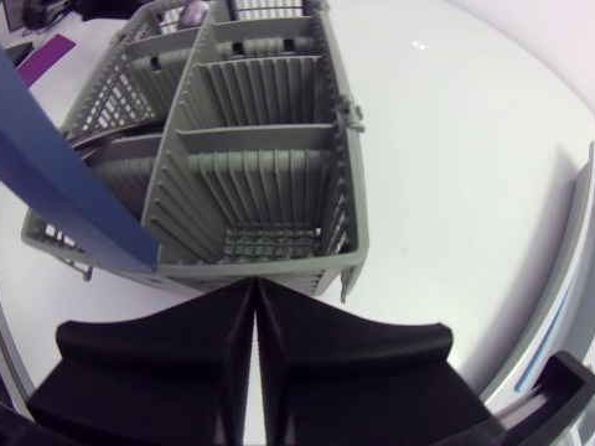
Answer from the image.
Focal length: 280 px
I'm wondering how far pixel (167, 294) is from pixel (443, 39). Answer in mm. Roughly 479 millimetres.
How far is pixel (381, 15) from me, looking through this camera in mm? Roughly 338 millimetres.
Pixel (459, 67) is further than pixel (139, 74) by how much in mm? Roughly 121 millimetres.
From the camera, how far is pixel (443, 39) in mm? Roughly 318 millimetres.
